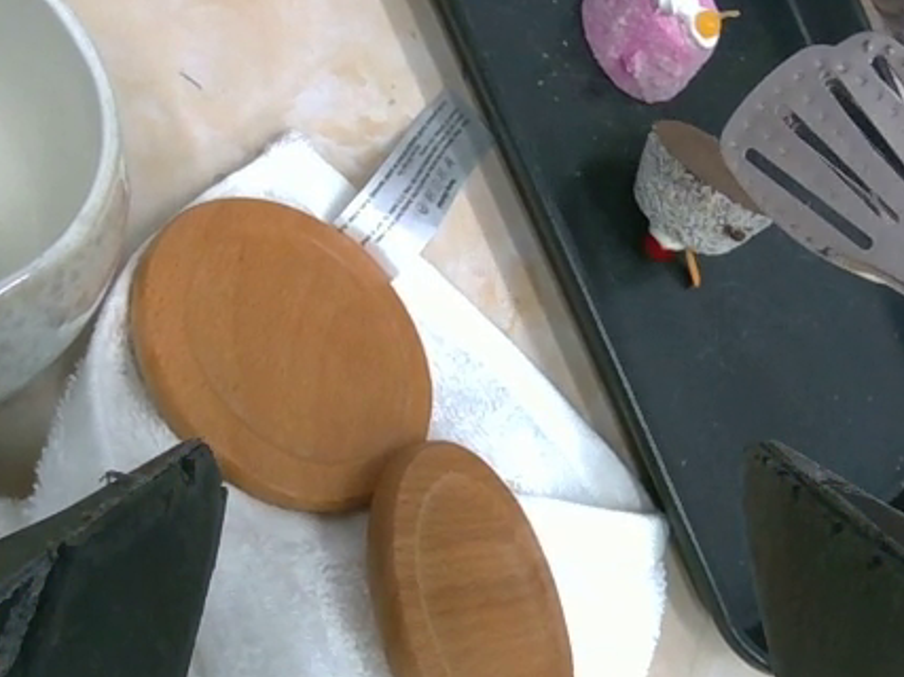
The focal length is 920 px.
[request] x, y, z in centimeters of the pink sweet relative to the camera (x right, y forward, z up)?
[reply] (6.4, 34.7, 11.1)
